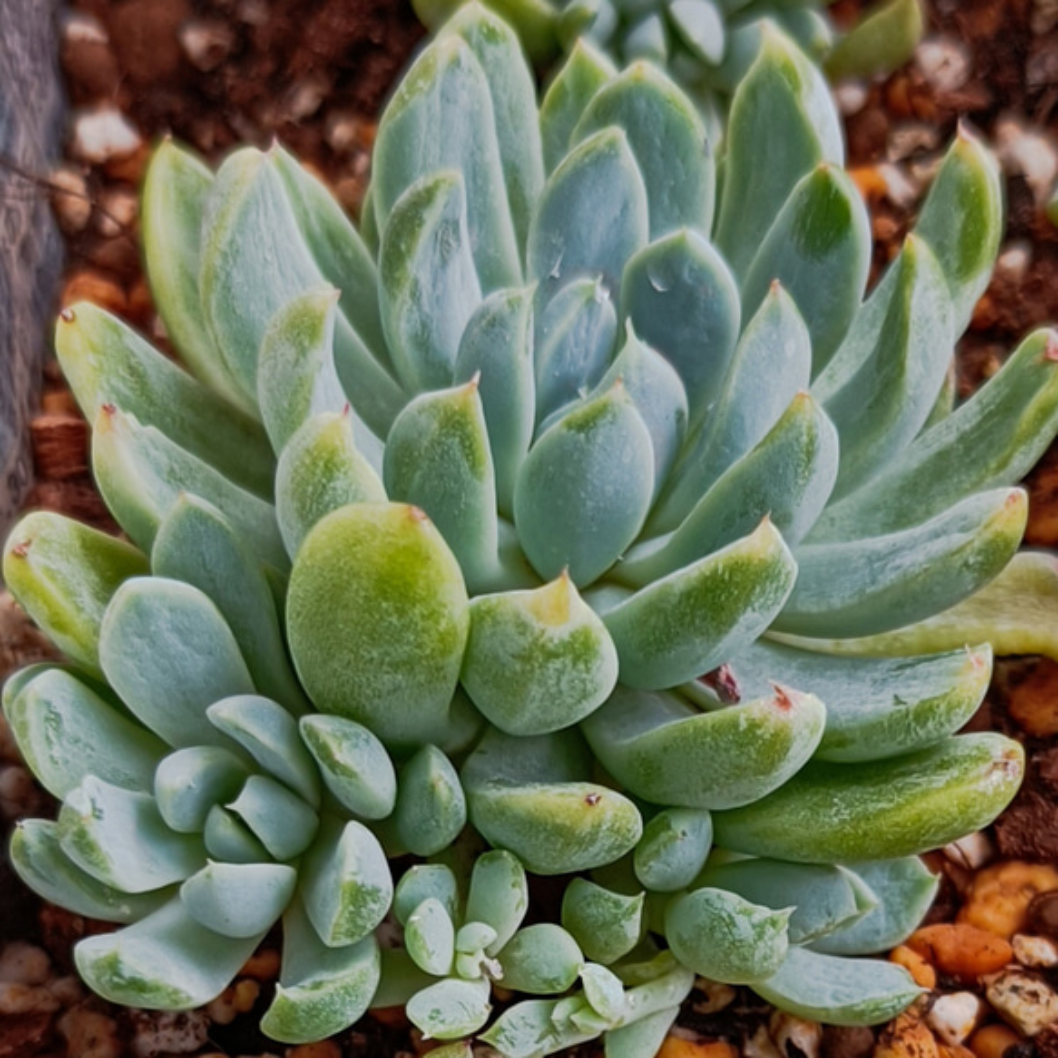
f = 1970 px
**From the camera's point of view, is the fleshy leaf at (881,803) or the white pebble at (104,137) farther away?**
white pebble

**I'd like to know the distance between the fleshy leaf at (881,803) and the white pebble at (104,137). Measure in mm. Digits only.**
154

